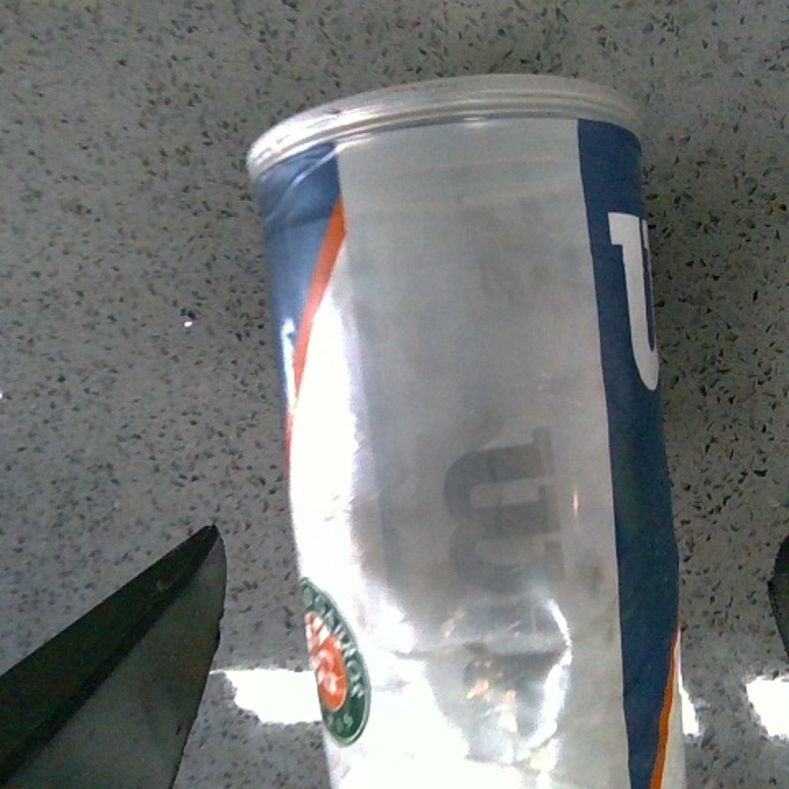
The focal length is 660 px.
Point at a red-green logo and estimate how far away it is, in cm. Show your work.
Position in the image: (339, 666)
Endpoints: (322, 592), (354, 740)
Size in pixels = sqrt((354 - 322)^2 + (740 - 592)^2) = 151 px
Actual size ≈ 2.7 cm
Depth = focal length * actual size / size in pixels = 660 * 2.7 / 151 = 11.8 cm
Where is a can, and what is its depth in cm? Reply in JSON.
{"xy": [456, 229], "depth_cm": 9.7}
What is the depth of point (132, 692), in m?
0.074
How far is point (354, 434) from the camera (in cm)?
10.3
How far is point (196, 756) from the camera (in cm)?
20.0
